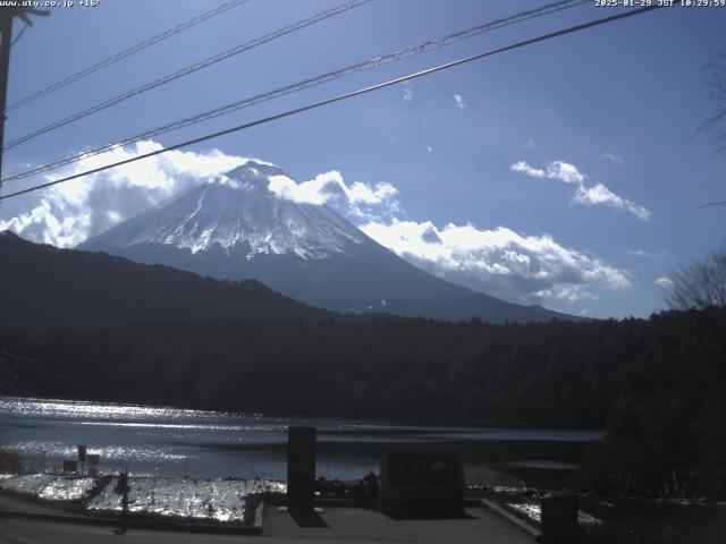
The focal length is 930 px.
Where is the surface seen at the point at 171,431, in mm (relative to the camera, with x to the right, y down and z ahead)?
(-15828, 13198, 77312)

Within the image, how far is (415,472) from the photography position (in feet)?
66.8

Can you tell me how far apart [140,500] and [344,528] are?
4.65m

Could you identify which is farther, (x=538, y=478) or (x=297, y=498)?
(x=538, y=478)

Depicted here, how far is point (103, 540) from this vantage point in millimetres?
15227

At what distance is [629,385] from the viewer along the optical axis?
3041 inches

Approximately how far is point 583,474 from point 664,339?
35.2 meters

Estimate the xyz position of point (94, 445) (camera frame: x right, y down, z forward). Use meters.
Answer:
(-16.80, 10.90, 58.47)

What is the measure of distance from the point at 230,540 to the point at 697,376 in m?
25.0

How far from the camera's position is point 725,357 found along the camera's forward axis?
33.9 meters

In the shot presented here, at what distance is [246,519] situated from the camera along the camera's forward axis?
17641 millimetres

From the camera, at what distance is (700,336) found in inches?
1432

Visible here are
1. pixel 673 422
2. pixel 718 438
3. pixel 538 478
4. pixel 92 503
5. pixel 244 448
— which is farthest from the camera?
pixel 244 448

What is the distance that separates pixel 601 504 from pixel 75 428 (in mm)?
62395

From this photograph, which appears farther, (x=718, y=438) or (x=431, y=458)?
(x=718, y=438)

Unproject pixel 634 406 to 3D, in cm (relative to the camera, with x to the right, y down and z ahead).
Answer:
(1140, 564, 3919)

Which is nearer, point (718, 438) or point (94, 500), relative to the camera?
point (94, 500)

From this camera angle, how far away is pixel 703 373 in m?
34.8

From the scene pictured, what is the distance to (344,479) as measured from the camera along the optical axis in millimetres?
38500

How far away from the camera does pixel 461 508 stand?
2030cm

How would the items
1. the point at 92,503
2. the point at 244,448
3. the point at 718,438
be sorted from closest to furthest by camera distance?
the point at 92,503 → the point at 718,438 → the point at 244,448

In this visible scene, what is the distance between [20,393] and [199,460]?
27780mm

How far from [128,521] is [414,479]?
6.29 metres
